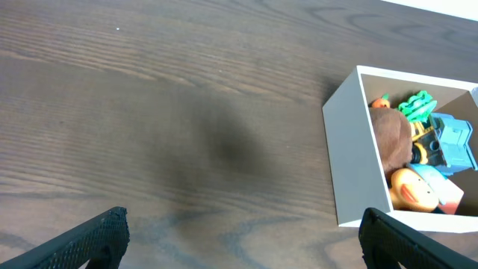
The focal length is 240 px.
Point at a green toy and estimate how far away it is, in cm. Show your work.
Pixel: (417, 108)
Endpoints: (410, 98), (428, 116)
Size in the image = √((428 - 410)² + (116 - 98)²) = 25 px
Real size ≈ 3.5 cm
Depth = focal length × real size / size in the image = 240 × 3.5 / 25 = 33.6 cm
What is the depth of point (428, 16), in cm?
58.7
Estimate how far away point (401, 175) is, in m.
0.287
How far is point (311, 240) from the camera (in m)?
0.304
